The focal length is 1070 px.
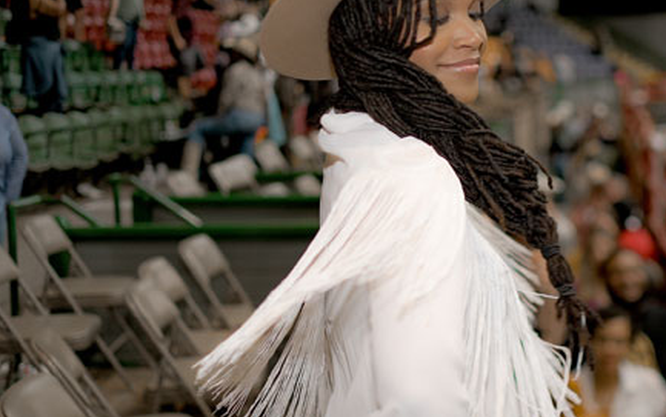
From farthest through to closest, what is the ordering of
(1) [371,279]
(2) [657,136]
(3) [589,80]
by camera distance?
(3) [589,80] > (2) [657,136] > (1) [371,279]

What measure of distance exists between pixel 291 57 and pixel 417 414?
661 mm

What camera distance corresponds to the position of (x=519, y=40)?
26.2 meters

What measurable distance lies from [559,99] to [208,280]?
50.6 feet

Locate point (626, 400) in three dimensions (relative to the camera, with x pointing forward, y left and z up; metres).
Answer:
(3.40, -0.96, -0.63)

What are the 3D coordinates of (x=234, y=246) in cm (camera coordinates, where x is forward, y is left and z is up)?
(561, 51, -20)

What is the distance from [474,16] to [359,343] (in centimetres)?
52

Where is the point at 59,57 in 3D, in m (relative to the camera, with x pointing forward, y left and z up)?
(3.96, 0.98, 0.54)

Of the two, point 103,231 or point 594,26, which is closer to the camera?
point 103,231

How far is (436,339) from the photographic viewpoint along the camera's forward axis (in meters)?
1.24

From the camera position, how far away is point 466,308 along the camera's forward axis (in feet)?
4.62

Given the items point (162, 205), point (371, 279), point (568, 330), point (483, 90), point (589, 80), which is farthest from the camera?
point (589, 80)

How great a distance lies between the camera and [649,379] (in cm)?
345

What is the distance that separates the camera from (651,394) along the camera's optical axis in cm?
342

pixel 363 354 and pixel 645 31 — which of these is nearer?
pixel 363 354

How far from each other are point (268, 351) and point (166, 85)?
4.34m

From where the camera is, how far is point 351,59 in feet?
4.93

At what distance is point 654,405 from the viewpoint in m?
3.41

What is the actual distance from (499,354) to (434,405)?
9.7 inches

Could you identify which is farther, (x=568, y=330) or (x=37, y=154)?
(x=37, y=154)

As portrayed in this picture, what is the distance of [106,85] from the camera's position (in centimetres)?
469

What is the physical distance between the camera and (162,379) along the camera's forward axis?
168 inches

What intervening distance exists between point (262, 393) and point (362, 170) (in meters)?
0.43
